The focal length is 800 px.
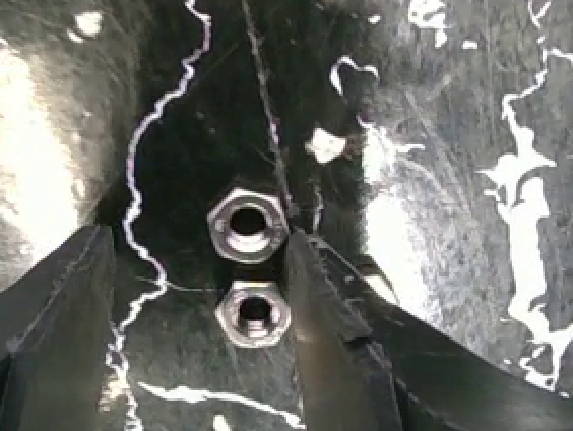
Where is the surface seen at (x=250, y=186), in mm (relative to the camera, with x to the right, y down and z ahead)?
(-7, -6, 150)

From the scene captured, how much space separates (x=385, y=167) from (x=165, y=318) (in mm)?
52

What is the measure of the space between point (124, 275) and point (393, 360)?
0.258 feet

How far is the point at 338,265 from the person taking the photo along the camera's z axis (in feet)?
0.419

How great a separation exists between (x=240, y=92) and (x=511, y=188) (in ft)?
0.177

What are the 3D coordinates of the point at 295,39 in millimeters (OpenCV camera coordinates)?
(1, -32, 141)

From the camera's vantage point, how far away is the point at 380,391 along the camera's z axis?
0.086 metres

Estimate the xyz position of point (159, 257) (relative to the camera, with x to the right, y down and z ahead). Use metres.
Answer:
(-0.025, 0.008, 0.154)

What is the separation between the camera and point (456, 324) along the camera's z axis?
163mm

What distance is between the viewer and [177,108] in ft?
0.472

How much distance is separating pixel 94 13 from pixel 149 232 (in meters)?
0.043

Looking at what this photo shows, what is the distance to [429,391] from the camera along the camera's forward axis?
7.9cm

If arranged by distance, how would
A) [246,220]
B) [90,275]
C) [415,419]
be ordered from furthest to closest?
[246,220], [90,275], [415,419]

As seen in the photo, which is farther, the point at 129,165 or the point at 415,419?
the point at 129,165

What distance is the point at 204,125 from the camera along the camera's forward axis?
0.145 meters

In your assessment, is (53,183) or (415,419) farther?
(53,183)

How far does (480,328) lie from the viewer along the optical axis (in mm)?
163

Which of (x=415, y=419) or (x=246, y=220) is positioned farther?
(x=246, y=220)

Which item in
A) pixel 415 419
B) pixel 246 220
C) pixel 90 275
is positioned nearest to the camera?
pixel 415 419

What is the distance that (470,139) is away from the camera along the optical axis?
150 millimetres

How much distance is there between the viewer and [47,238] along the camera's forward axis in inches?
5.95

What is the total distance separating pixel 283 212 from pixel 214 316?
26 mm

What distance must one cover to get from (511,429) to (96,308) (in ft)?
0.287
